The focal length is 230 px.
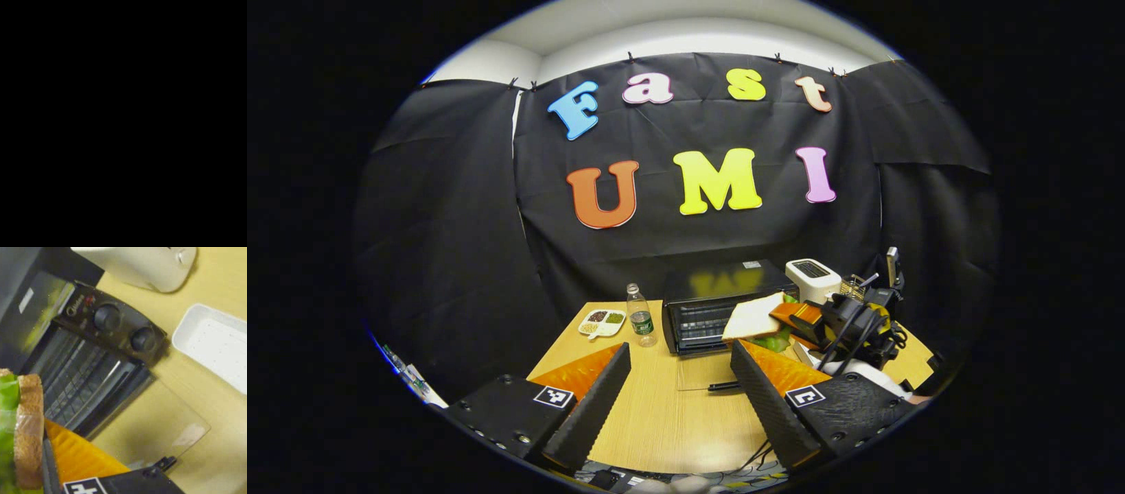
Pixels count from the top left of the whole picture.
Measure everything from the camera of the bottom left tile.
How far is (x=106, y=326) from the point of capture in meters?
0.28

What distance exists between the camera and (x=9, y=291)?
0.58 m

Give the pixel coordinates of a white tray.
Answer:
[229,348]

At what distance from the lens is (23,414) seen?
0.11 metres

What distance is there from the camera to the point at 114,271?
42.6 cm

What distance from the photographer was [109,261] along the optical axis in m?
0.37

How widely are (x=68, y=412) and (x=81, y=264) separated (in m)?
0.49

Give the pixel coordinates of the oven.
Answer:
(94, 354)

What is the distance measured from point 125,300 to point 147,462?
37.3 cm

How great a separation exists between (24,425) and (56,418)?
1.116 ft

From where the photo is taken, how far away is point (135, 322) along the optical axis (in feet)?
1.00

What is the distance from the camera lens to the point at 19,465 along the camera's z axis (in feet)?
0.33

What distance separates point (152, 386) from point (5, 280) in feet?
1.78

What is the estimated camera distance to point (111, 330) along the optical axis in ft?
0.93

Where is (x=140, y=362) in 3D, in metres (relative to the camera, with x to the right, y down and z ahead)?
(0.027, -0.013, 0.357)

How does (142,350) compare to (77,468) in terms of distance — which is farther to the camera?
(142,350)

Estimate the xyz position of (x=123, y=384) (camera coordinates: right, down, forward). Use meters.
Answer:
(0.001, 0.025, 0.374)

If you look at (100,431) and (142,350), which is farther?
(100,431)

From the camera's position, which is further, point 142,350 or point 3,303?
point 3,303
